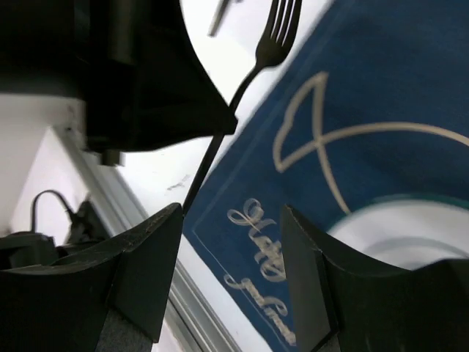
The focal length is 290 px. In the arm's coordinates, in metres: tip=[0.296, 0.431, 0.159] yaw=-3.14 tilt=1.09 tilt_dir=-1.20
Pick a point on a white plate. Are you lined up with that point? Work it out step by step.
White plate: at (409, 234)
Where the gripper would land if lowered vertically: (321, 208)
Error right in the image ≈ 0.069 m
Error up in the image ≈ -0.019 m
Image right, in the arm's axes = (cos(yaw), sin(yaw)) = (cos(-3.14), sin(-3.14)) = (-1.000, -0.002)
Image up, in the arm's axes = (-sin(yaw), cos(yaw)) = (0.002, -1.000)
Move = error right * image right + error up * image up = 0.069 * (-1.000, -0.002) + (-0.019) * (0.002, -1.000) = (-0.069, 0.019) m
Goal = tip + move = (0.296, 0.431) + (-0.069, 0.019) = (0.227, 0.450) m
Length of the move = sqrt((-0.069)^2 + 0.019^2) = 0.072 m
Lined up (within 0.02 m)? 0.072 >= 0.02, so no
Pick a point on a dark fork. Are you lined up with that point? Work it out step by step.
Dark fork: at (275, 43)
Where the gripper would land if lowered vertically: (321, 208)
Error right in the image ≈ 0.008 m (measured in the arm's xy plane; from this camera angle, the point appears left of the landing spot)
Error up in the image ≈ 0.106 m
Image right, in the arm's axes = (cos(yaw), sin(yaw)) = (cos(-3.14), sin(-3.14)) = (-1.000, -0.002)
Image up, in the arm's axes = (-sin(yaw), cos(yaw)) = (0.002, -1.000)
Move = error right * image right + error up * image up = 0.008 * (-1.000, -0.002) + 0.106 * (0.002, -1.000) = (-0.008, -0.106) m
Goal = tip + move = (0.296, 0.431) + (-0.008, -0.106) = (0.288, 0.325) m
Length of the move = sqrt((-0.008)^2 + (-0.106)^2) = 0.106 m
Lined up (within 0.02 m)? 0.106 >= 0.02, so no
